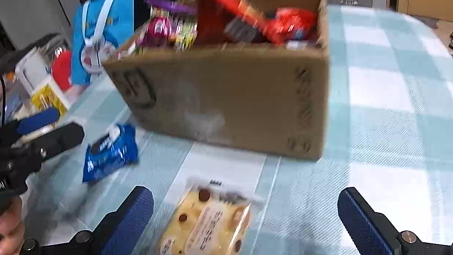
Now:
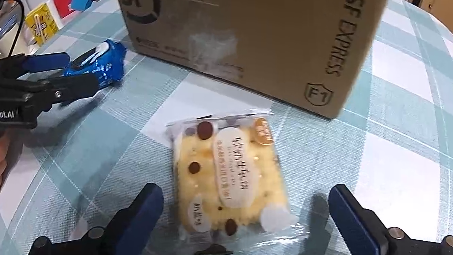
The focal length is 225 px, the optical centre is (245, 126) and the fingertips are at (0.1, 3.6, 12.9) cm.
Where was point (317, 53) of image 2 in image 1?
[287, 116]
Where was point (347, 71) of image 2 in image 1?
[316, 123]
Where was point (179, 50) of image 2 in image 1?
[180, 127]
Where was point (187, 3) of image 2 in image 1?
[176, 91]
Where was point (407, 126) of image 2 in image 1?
[390, 144]
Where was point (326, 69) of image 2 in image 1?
[298, 126]
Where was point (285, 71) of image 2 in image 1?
[268, 132]
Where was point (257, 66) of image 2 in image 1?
[245, 131]
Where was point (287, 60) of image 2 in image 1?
[266, 125]
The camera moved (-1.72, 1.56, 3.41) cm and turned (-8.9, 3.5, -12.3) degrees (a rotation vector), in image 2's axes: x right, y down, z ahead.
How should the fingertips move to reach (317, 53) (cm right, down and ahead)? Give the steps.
Same point in image 1: (287, 116)
Lens distortion: too large to triangulate
Estimated depth ≈ 11.6 cm
Right of the camera ≈ 4.0 cm
Down from the camera ≈ -4.0 cm
Offset = (right, down, depth) - fingertips = (4.0, -4.0, 11.6) - (0.1, 3.6, 12.9) = (3.9, -7.6, -1.3) cm
If I closed now, would that point be between the fingertips? no
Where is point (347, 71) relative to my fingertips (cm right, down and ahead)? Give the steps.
Same point in image 1: (316, 123)
Lens distortion: too large to triangulate
Estimated depth ≈ 11.5 cm
Right of the camera ≈ 5.8 cm
Down from the camera ≈ -3.1 cm
Offset = (right, down, depth) - fingertips = (5.8, -3.1, 11.5) - (0.1, 3.6, 12.9) = (5.7, -6.7, -1.4) cm
If I closed now, would that point be between the fingertips? no
